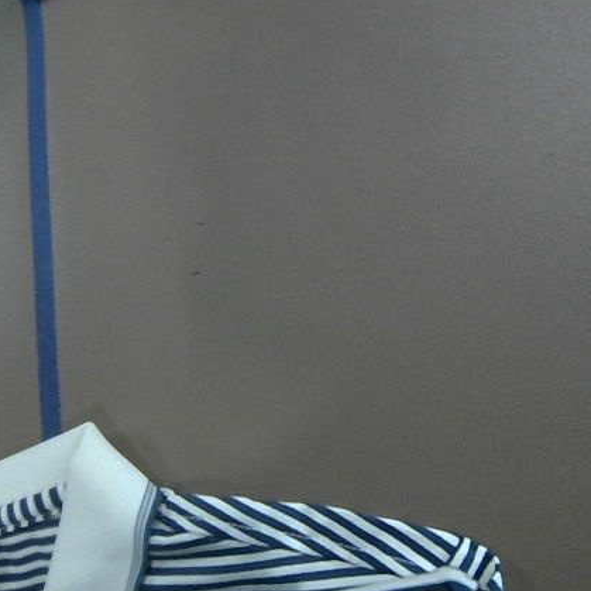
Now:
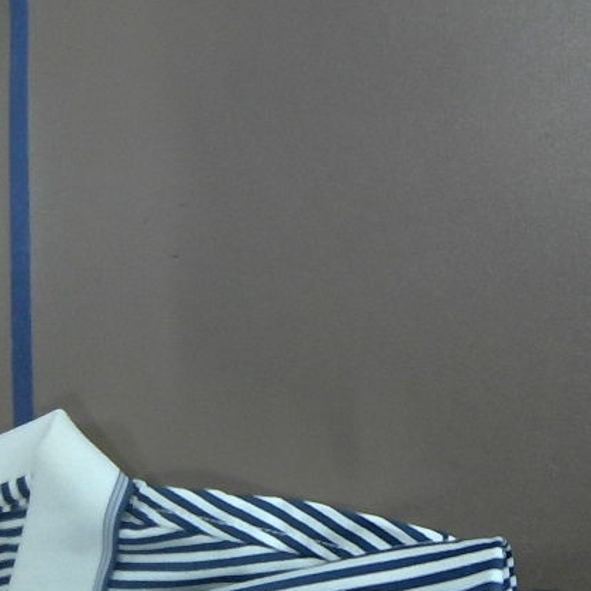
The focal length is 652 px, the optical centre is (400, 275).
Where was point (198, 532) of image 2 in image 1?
[226, 537]
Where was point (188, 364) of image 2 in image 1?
[211, 377]
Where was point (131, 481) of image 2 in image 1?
[159, 490]
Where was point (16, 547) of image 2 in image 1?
[49, 556]
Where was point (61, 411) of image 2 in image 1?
[91, 424]
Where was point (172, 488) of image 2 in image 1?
[200, 496]
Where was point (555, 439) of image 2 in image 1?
[563, 443]
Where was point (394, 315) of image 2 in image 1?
[408, 327]
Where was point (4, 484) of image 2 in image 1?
[38, 495]
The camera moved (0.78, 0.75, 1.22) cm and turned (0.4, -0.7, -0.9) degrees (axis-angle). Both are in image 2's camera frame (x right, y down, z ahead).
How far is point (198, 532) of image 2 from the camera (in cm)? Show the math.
Match in image 1: (226, 537)
Lens distortion: small
Without the rotation = (226, 537) rotated by (-0.4, 0.7, 0.9) degrees = (230, 539)
Shift in x = 230 - 198 = 32 px
Pixels from centre = 230 - 400 = -170 px
Depth = (focal length · move right - pixels from centre · move ahead) / shift = (652 · 0.78 - (-170) · 1.22) / 32 = (508.56 - (-207.4)) / 32 = 715.96 / 32 = 22.4 cm
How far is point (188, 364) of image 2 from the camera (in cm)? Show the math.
Match in image 1: (211, 377)
Lens distortion: small
Without the rotation = (211, 377) rotated by (-0.4, 0.7, 0.9) degrees = (218, 378)
Shift in x = 218 - 188 = 30 px
Pixels from centre = 218 - 400 = -182 px
Depth = (focal length · move right - pixels from centre · move ahead) / shift = (652 · 0.78 - (-182) · 1.22) / 30 = (508.56 - (-222.04)) / 30 = 730.6 / 30 = 24.4 cm
